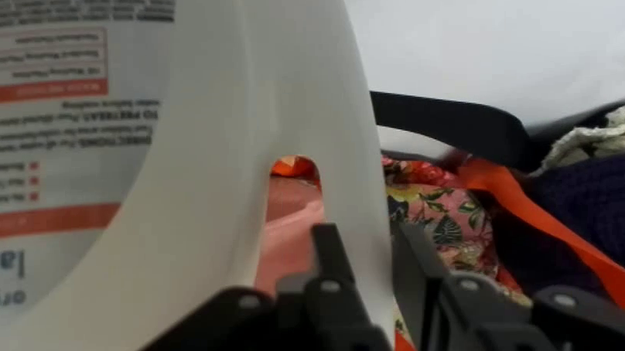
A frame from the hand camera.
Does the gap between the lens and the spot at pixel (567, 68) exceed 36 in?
nope
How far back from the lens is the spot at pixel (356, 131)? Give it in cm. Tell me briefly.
The camera sees the spot at pixel (356, 131) at a depth of 18.4 cm.
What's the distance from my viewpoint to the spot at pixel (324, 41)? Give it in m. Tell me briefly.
The spot at pixel (324, 41) appears at a camera distance of 0.188 m.
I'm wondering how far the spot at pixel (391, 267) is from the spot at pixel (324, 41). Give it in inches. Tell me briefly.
Going straight from the spot at pixel (324, 41) to the spot at pixel (391, 267) covers 3.0 in.
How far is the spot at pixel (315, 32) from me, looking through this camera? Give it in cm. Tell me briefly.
The distance from the camera to the spot at pixel (315, 32) is 18.8 cm.
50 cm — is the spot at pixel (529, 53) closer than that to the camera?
yep
